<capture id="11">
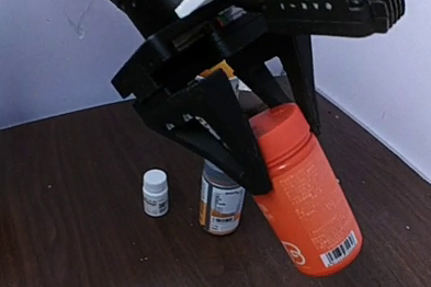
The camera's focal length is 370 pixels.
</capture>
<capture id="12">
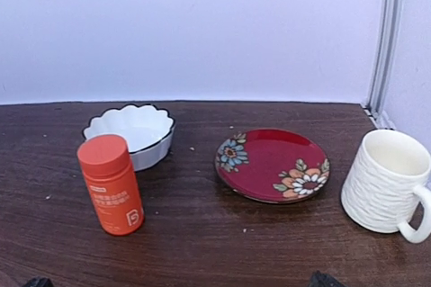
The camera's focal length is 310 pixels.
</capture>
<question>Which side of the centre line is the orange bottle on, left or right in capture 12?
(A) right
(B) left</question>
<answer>B</answer>
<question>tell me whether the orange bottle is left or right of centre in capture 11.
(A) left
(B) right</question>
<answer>B</answer>
